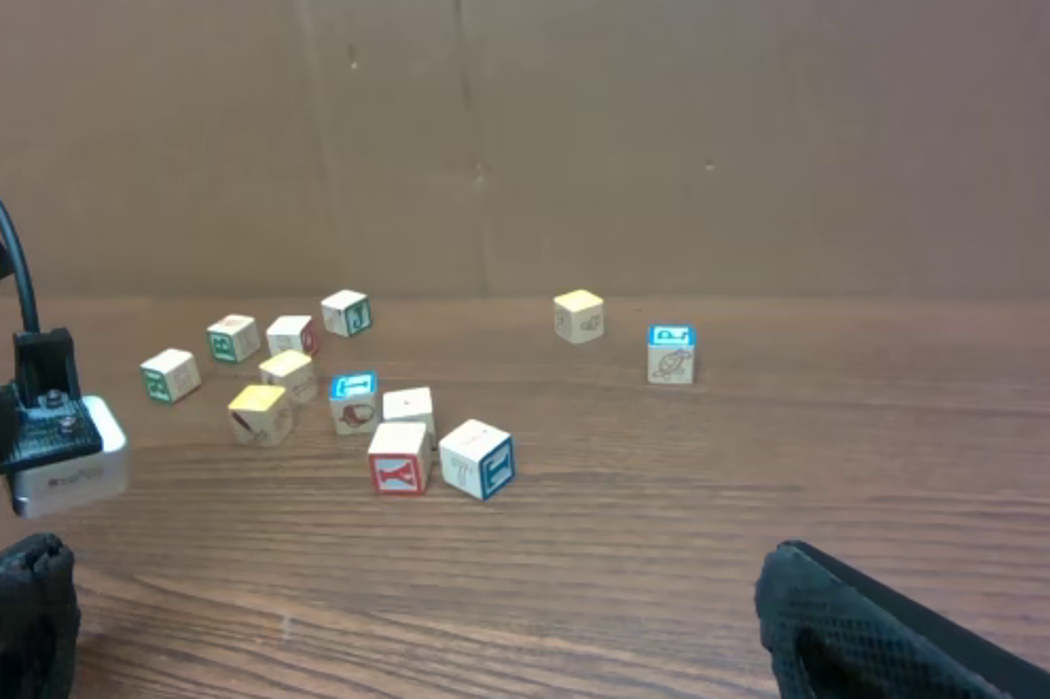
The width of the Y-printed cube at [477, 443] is 1.6 inches.
